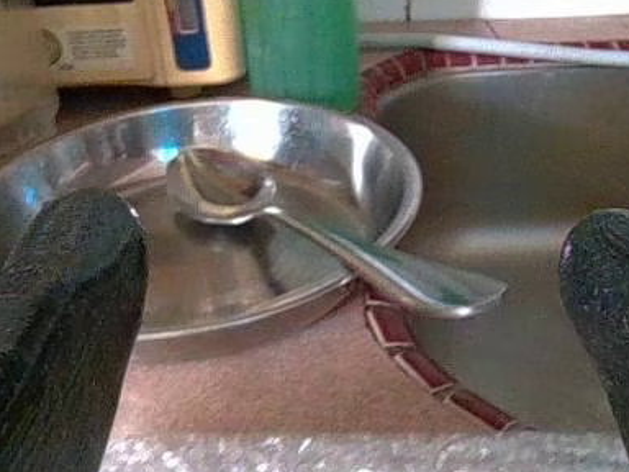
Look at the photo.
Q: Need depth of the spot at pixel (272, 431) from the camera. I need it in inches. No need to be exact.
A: 7
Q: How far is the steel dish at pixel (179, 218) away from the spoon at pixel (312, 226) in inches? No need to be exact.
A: 3
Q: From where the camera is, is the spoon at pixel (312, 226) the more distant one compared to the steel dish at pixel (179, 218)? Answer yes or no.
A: no
